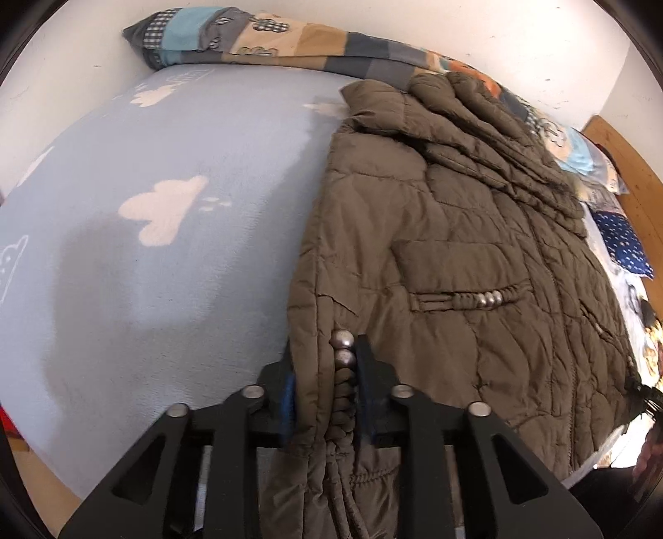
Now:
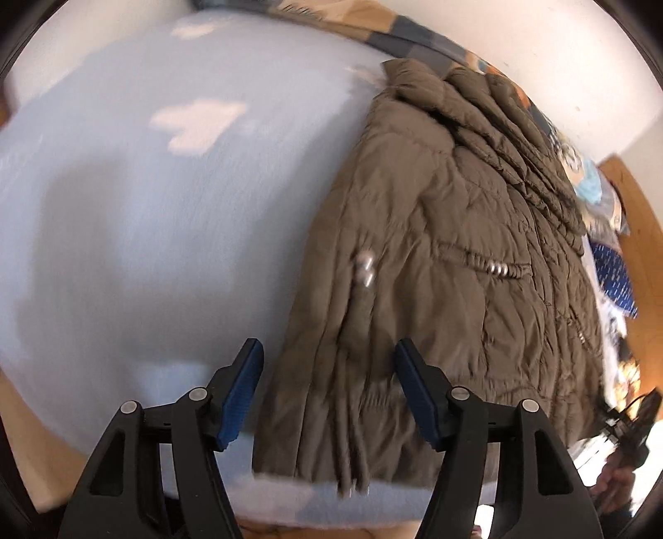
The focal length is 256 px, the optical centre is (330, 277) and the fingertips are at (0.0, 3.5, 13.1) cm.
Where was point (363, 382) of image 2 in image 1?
[351, 463]
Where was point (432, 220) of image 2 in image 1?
[406, 269]
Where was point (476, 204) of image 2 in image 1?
[458, 230]
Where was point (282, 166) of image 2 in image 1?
[247, 240]
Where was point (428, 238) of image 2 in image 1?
[405, 291]
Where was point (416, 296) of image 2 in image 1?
[397, 362]
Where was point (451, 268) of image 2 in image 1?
[432, 320]
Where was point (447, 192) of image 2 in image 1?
[422, 227]
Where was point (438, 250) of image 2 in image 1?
[417, 301]
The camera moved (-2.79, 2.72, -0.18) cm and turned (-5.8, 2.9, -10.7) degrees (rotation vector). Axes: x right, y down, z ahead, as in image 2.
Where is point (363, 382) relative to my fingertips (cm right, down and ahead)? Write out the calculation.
Match in image 1: (351, 463)
Lens distortion: too large to triangulate
Depth ≈ 12.0 cm
Right of the camera ≈ 1.7 cm
Down from the camera ≈ 5.3 cm
From the fingertips = (right, down, depth) - fingertips = (1.7, 5.3, 12.0) - (0.0, 3.5, 13.1) = (1.7, 1.8, -1.1) cm
If I closed now, would that point be between the fingertips? maybe
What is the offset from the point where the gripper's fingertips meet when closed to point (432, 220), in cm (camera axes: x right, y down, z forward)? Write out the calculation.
Match in image 1: (406, 269)
Lens distortion: too large to triangulate
Depth ≈ 17.0 cm
Right of the camera ≈ 7.4 cm
Down from the camera ≈ -4.1 cm
From the fingertips = (right, down, depth) - fingertips = (7.4, -4.1, 17.0) - (0.0, 3.5, 13.1) = (7.4, -7.6, 3.9) cm
If I closed now, would that point be between the fingertips? no
